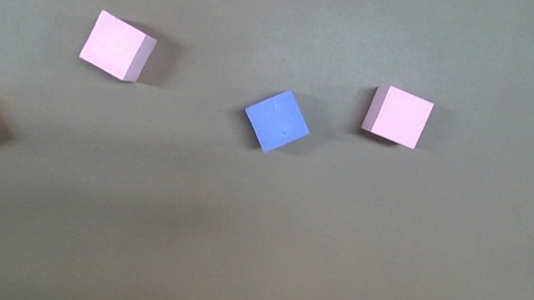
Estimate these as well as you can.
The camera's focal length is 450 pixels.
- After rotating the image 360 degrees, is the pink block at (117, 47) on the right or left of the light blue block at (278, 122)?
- Left
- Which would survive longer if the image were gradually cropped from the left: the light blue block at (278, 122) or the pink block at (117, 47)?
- The light blue block
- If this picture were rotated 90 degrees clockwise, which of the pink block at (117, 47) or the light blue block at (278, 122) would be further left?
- The light blue block
